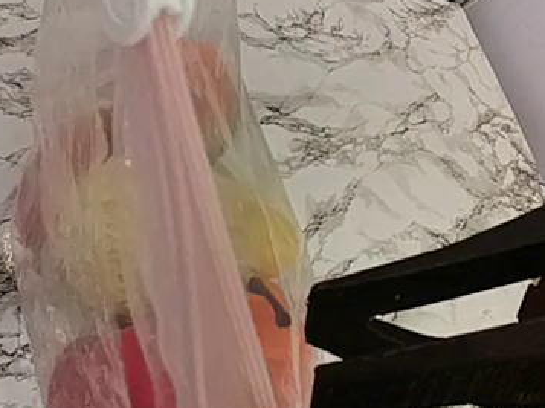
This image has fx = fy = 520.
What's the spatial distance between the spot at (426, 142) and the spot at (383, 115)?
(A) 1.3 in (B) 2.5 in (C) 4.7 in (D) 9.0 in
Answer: B
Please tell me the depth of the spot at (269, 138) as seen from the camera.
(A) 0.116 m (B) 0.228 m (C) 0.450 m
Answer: C
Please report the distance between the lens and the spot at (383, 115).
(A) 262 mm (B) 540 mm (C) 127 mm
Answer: B
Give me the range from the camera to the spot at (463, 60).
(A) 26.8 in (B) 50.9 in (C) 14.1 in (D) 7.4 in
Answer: A
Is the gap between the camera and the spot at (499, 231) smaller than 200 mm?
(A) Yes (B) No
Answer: A
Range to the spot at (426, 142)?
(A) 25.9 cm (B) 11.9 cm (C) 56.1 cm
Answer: C
